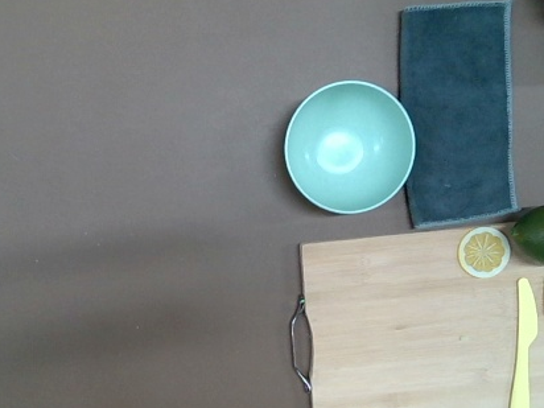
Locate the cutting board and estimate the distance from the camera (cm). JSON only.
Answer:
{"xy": [440, 336], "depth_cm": 59.1}

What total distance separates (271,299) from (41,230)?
10.68 inches

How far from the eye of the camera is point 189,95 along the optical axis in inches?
22.16

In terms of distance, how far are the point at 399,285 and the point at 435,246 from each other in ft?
0.195

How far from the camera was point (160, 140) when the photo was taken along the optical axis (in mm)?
562

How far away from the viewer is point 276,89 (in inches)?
22.51

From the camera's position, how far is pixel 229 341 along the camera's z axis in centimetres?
58.0

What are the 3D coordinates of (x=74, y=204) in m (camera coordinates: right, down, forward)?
(-0.221, 0.000, 0.557)

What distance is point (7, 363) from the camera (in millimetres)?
558

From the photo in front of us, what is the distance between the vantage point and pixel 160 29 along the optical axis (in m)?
0.556

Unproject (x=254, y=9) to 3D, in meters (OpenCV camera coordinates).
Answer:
(-0.020, -0.209, 0.565)

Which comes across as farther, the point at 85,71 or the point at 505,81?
the point at 505,81

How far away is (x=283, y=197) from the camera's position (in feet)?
1.897

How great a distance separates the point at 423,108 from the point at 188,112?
0.259 metres

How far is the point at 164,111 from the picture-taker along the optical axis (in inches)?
22.10

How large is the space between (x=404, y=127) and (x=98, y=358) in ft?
1.387
